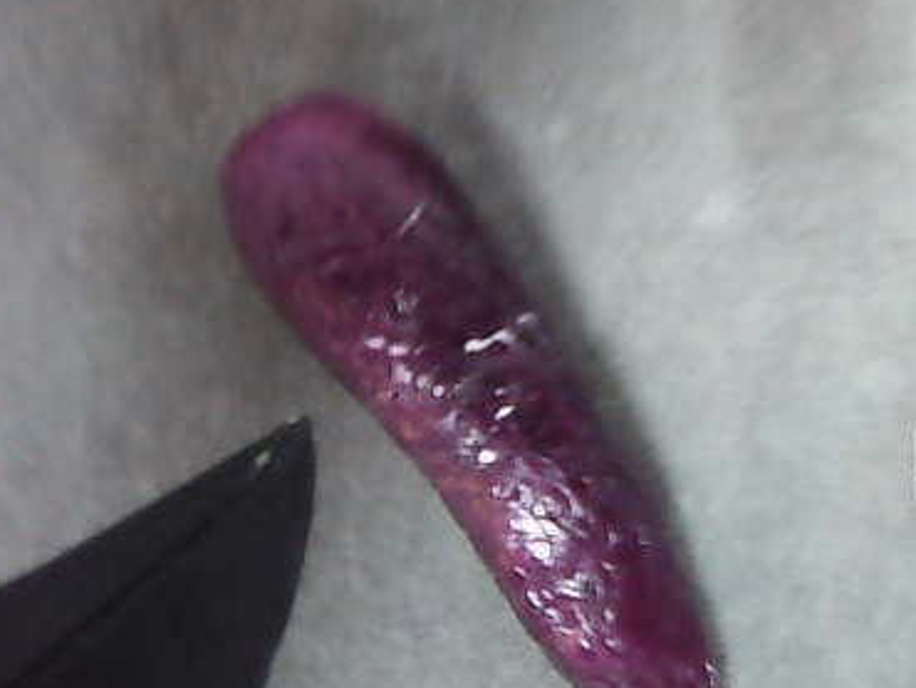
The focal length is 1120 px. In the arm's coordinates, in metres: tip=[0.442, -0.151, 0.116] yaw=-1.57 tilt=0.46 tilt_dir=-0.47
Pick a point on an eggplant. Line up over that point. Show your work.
Eggplant: at (469, 409)
Going straight down, the gripper lands at: (541, 399)
Error right in the picture ≈ -0.012 m
Error up in the picture ≈ -0.001 m
Picture right, in the arm's axes = (cos(yaw), sin(yaw)) = (cos(-1.57), sin(-1.57)) = (0.001, -1.000)
Picture up, in the arm's axes = (-sin(yaw), cos(yaw)) = (1.000, 0.001)
Move = error right × picture right + error up × picture up = -0.012 × (0.001, -1.000) + (-0.001) × (1.000, 0.001) = (-0.001, 0.012) m
Goal = tip + move = (0.442, -0.151) + (-0.001, 0.012) = (0.441, -0.139) m
Length of the move = √((-0.001)² + 0.012²) = 0.012 m
Lined up already (within 0.02 m)? 0.012 < 0.02, so yes
